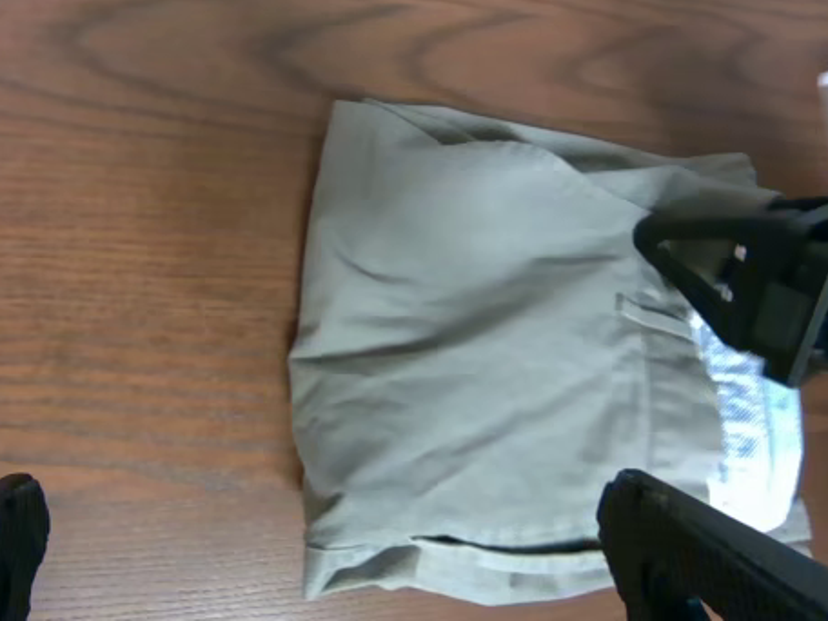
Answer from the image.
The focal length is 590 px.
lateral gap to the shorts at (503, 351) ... right: 9 cm
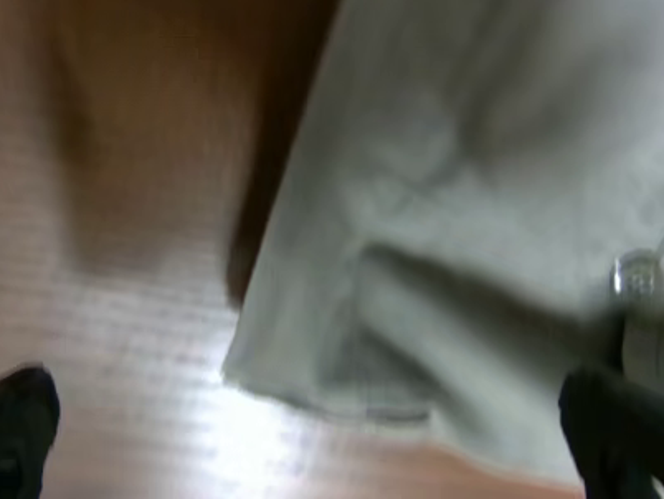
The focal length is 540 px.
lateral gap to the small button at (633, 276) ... right: 10 cm
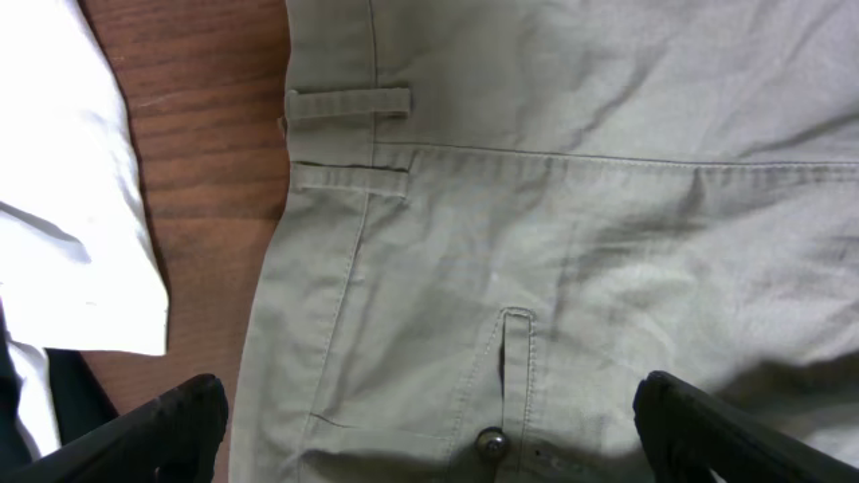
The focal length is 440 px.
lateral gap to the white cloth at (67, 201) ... left: 15 cm
